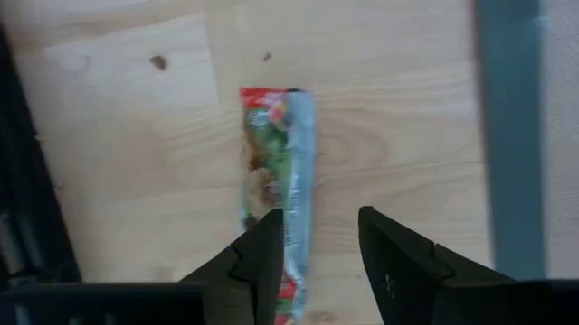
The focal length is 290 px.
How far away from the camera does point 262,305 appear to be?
0.069m

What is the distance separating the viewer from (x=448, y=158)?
152 mm

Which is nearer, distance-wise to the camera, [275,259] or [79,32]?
[275,259]

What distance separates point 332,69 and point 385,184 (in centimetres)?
6.9

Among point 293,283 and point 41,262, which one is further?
point 41,262

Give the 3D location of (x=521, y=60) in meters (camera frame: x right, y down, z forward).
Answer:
(0.108, -0.049, 0.137)

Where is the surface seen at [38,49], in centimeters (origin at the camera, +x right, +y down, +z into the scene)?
(-15.7, -7.2, 17.9)

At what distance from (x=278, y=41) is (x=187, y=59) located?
0.053 meters

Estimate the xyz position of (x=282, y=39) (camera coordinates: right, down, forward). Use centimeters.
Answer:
(-0.5, -6.7, 15.4)

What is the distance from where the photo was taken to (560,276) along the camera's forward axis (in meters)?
0.154

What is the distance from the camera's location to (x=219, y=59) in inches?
6.38

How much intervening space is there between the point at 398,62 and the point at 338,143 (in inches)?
2.00

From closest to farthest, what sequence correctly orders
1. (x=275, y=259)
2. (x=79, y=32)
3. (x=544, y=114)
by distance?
1. (x=275, y=259)
2. (x=544, y=114)
3. (x=79, y=32)

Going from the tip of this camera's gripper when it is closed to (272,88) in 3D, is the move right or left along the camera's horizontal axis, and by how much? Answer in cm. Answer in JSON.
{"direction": "left", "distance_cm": 2.1}

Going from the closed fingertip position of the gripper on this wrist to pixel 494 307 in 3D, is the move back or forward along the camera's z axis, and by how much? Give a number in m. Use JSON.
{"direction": "back", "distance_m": 0.065}

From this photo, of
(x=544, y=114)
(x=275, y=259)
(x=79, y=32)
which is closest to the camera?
(x=275, y=259)

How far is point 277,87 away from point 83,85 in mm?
123

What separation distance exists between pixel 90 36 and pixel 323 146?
153 mm

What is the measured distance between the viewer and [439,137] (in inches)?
5.93

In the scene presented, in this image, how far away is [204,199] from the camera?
0.595ft

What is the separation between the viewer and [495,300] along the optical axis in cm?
4.4

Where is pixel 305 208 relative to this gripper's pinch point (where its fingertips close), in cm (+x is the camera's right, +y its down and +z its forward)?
(-0.3, 0.5, 5.1)

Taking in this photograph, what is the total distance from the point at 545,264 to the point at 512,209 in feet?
0.117

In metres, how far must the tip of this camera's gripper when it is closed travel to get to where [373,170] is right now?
0.063

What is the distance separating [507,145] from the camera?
14.5 centimetres

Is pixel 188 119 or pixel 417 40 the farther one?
pixel 188 119

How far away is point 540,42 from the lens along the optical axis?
0.134m
